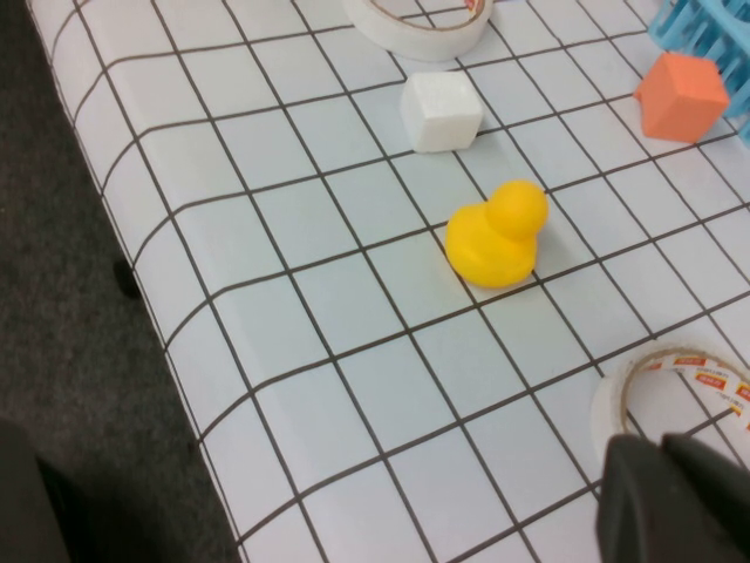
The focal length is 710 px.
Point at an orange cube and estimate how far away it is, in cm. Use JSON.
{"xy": [680, 94], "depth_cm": 43.5}
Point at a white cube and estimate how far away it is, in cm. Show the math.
Position in the image: (438, 110)
Endpoints: (401, 112), (483, 112)
Size in the image = 483 - 401 = 82 px
Real size ≈ 4.8 cm
Distance from the camera = focal length × real size / size in the image = 710 × 4.8 / 82 = 41.6 cm
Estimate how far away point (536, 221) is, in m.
0.346
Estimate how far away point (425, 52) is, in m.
0.457
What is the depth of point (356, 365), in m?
0.333
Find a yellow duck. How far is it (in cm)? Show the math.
Position in the image: (498, 235)
Endpoints: (480, 286), (507, 182)
Size in the image = √((507 - 480)² + (286 - 182)²) = 107 px
Real size ≈ 5.4 cm
Distance from the camera = focal length × real size / size in the image = 710 × 5.4 / 107 = 35.8 cm
